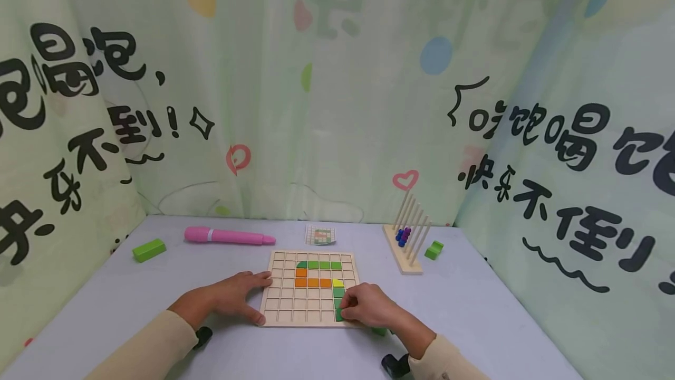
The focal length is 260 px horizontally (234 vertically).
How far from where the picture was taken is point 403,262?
70.1cm

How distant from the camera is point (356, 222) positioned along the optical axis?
84.7 centimetres

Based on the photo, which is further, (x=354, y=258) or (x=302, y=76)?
(x=354, y=258)

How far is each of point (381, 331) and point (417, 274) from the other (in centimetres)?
21.6

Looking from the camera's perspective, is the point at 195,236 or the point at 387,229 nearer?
the point at 195,236

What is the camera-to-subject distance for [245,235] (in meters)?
0.695

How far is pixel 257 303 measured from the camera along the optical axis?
0.550 metres

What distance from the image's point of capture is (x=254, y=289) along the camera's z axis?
57.4 cm

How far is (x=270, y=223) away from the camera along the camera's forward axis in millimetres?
800

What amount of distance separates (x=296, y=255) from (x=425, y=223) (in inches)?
13.48

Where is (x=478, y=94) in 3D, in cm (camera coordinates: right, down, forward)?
(39.2, -27.5, 67.1)

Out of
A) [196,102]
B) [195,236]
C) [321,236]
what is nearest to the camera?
[196,102]

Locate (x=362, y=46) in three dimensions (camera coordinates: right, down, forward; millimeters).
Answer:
(79, -369, 597)

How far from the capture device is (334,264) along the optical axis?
0.669 metres

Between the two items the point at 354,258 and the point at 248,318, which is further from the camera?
the point at 354,258

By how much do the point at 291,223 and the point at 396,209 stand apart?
1.108ft

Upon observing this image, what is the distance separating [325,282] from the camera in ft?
2.023

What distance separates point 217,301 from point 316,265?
0.858ft

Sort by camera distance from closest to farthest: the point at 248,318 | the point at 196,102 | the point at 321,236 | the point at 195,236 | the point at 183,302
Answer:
the point at 183,302 → the point at 248,318 → the point at 196,102 → the point at 195,236 → the point at 321,236

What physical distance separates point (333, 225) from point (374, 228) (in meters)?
0.133

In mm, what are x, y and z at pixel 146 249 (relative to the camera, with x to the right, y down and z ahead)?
(-435, 160, 616)

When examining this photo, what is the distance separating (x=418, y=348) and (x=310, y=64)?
0.654m

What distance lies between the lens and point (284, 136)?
2.294ft
